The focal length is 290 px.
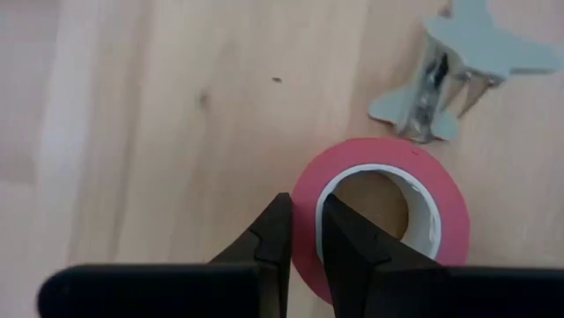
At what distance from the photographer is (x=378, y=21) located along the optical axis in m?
0.122

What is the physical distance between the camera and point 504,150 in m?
0.119

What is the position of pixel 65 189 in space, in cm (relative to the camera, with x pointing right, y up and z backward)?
(-10.2, -1.4, -13.4)

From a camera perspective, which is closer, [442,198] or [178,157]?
[442,198]

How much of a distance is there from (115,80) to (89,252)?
0.081m

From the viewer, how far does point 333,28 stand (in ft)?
0.404

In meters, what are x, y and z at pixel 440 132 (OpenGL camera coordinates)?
(0.066, 0.011, -0.117)

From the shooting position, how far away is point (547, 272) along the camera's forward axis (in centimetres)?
3.5

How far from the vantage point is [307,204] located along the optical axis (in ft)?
0.333

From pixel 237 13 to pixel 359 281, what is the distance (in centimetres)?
11.7

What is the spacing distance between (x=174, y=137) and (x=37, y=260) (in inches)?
3.52

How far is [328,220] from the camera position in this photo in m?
0.086

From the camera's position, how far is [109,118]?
132 mm

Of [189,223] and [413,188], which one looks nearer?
[413,188]

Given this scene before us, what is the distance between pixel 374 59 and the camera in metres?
0.122

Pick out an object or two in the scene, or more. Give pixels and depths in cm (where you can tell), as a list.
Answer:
- pink tape [441,185]: 10.4 cm
- grey remover [458,65]

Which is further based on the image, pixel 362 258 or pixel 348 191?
pixel 348 191
